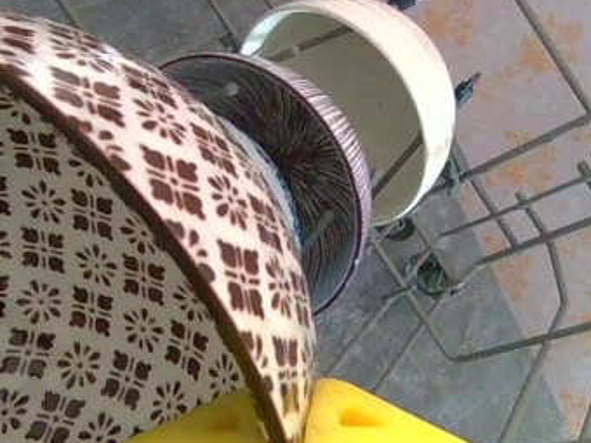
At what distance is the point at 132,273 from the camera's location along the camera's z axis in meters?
0.15

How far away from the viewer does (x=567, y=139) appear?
523mm

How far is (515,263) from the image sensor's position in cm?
57.5

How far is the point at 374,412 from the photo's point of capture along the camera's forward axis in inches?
3.33

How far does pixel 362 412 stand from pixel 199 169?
0.04 meters

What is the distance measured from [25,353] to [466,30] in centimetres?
49.0

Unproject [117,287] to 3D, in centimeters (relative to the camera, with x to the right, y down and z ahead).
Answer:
(-3.9, 1.4, 14.9)

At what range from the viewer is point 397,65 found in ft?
0.91

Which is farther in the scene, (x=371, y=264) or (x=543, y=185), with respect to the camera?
(x=543, y=185)

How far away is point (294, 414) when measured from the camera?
7.5cm

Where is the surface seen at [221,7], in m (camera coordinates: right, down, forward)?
(-0.048, -0.139, 0.433)

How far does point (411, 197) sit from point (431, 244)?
126 millimetres

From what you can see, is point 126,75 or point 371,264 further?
point 371,264

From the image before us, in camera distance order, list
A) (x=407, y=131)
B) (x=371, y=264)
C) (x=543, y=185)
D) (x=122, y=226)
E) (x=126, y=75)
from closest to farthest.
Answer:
(x=126, y=75)
(x=122, y=226)
(x=407, y=131)
(x=371, y=264)
(x=543, y=185)

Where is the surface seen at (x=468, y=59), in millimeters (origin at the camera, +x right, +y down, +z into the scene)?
(145, -136, 562)

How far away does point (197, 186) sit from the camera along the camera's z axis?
76mm

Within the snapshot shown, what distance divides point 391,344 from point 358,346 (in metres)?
0.03

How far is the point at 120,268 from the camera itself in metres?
0.15

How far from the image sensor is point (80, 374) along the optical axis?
0.497 ft

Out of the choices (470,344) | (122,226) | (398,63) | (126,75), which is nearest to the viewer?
(126,75)

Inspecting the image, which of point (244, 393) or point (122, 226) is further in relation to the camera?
point (122, 226)
